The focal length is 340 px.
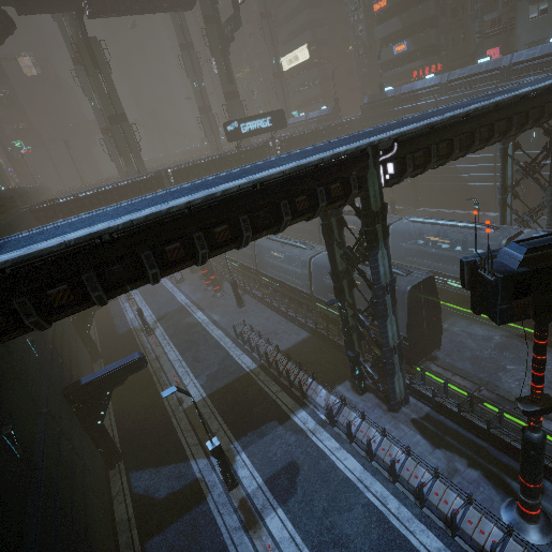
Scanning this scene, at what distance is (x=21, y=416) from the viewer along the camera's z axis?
423 inches

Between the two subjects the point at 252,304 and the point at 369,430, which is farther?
the point at 252,304

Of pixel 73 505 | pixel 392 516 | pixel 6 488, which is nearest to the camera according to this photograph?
pixel 6 488

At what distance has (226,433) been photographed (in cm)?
1726

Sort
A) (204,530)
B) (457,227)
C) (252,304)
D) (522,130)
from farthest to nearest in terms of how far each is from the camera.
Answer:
(252,304), (457,227), (522,130), (204,530)

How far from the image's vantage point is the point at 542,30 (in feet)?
119

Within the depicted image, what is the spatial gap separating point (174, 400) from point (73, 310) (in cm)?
1429

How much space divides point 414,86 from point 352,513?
4126cm

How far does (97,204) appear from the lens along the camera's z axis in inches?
1336

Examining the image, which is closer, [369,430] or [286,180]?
[286,180]

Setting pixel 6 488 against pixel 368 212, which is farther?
pixel 368 212

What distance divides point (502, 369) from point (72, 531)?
19.8 metres

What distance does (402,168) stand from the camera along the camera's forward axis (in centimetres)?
1204

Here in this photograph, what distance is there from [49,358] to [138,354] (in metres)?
4.05

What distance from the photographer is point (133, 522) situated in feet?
46.5

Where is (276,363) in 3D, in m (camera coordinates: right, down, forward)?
(0.01, 5.02, 19.60)

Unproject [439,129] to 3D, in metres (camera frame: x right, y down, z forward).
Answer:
(5.85, -5.24, 12.19)

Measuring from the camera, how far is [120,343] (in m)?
29.1

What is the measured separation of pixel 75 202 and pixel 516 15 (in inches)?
1989

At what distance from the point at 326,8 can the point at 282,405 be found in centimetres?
7162

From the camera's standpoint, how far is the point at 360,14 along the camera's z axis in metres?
51.5

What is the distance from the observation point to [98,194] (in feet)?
110

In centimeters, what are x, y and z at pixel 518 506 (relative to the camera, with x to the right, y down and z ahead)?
(765, 727, 1076)
